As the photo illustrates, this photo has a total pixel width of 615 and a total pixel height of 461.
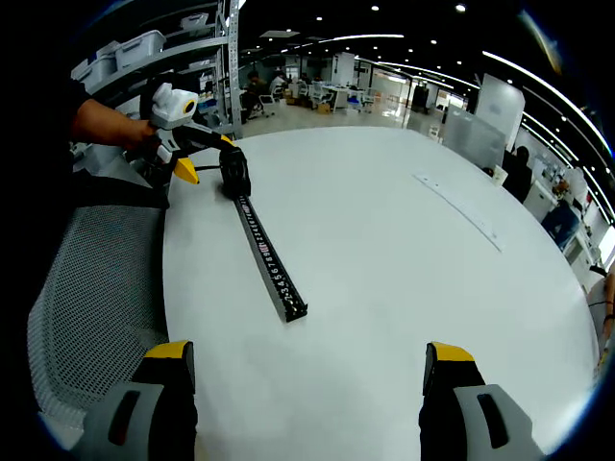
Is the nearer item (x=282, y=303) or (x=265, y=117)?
(x=282, y=303)

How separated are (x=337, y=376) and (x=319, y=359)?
0.03 metres

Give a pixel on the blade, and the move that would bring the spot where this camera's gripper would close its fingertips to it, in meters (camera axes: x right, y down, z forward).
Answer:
[267,260], offset (-0.057, -0.041, 0.121)

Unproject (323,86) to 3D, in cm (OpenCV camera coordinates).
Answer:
(29.7, -355.6, 359.9)

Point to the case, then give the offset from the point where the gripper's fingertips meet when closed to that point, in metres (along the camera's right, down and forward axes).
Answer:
(235, 173), offset (-0.138, -0.189, 0.209)

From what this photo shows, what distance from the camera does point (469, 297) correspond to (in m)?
0.22

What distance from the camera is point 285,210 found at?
12.69 inches

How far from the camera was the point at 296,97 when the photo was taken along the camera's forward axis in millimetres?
4213

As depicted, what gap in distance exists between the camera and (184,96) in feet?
0.68

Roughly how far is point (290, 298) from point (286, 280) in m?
0.02

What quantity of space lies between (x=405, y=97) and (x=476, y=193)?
580.9 centimetres

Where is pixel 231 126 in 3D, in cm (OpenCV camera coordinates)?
(-48.6, -72.2, 103.1)

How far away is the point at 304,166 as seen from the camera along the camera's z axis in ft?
1.39

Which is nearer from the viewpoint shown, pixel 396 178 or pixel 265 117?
pixel 396 178

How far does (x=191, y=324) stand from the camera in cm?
19.1

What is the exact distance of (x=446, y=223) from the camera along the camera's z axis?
324mm

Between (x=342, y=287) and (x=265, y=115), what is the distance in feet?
14.40

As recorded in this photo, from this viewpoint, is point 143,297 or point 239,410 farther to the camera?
point 143,297

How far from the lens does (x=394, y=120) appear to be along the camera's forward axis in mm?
3788
